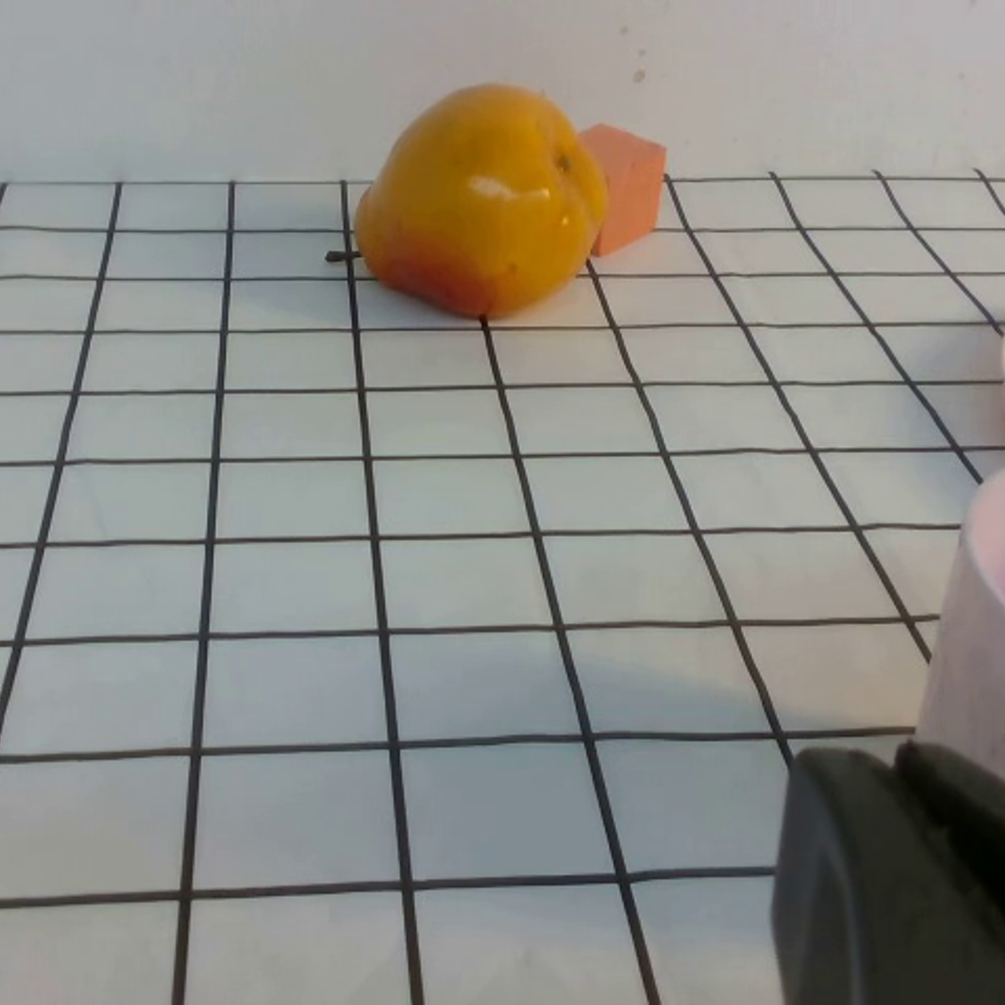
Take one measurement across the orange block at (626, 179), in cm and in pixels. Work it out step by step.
Physical size ~ 4.4 cm
Opposite edges: (621, 130), (633, 239)
Size in the image = sqrt((633 - 621)**2 + (239 - 130)**2) = 110 px
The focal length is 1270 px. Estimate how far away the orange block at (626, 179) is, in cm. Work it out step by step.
Distance from the camera = focal length * physical size / size in the image = 1270 * 4.4 / 110 = 50.8 cm
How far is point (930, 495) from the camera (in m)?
0.411
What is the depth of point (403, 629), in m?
0.354
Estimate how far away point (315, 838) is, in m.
0.298
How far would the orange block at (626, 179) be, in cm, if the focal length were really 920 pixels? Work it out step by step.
Distance from the camera = focal length * physical size / size in the image = 920 * 4.4 / 110 = 36.8 cm
